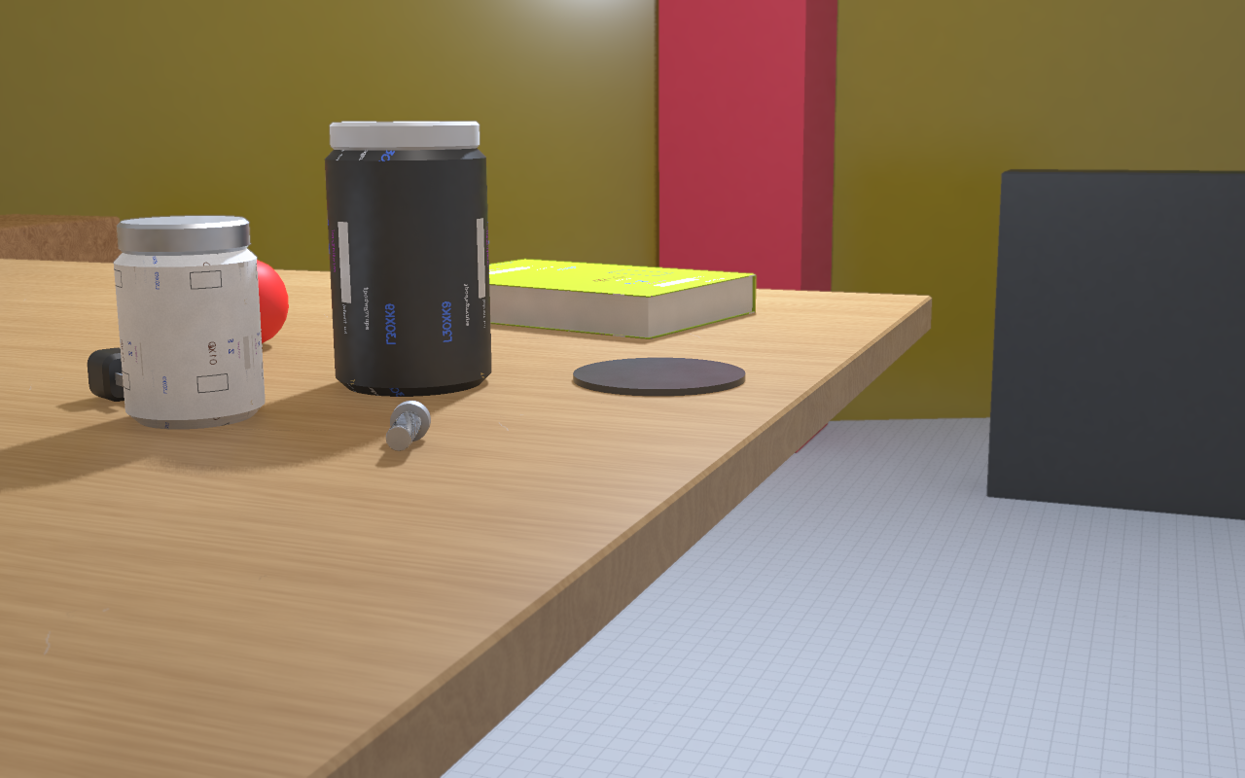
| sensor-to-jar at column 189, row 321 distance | 66.3 cm |
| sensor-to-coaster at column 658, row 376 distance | 78.5 cm |
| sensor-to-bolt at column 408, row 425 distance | 62.0 cm |
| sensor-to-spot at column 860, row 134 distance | 358.1 cm |
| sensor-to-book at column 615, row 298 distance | 95.3 cm |
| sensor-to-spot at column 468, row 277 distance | 75.4 cm |
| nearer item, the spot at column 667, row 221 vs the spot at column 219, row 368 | the spot at column 219, row 368 |
